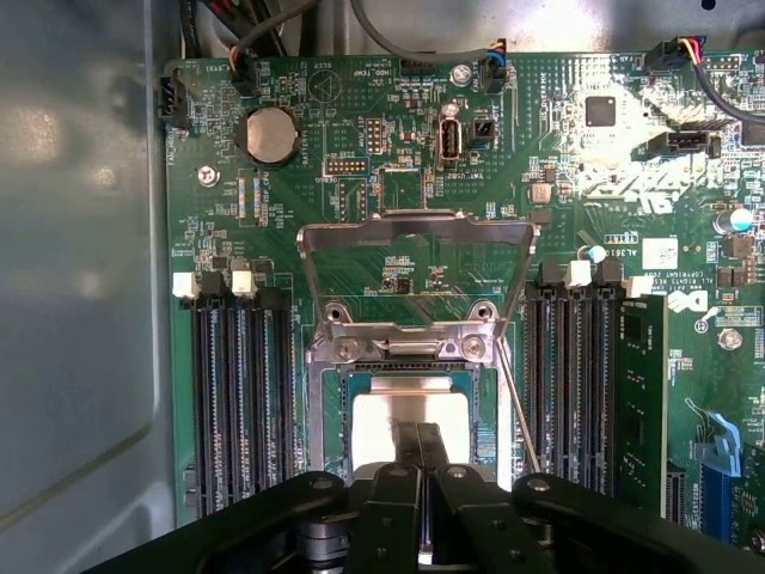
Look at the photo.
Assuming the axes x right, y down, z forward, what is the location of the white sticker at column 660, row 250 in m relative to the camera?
[0.105, -0.016, 0.176]
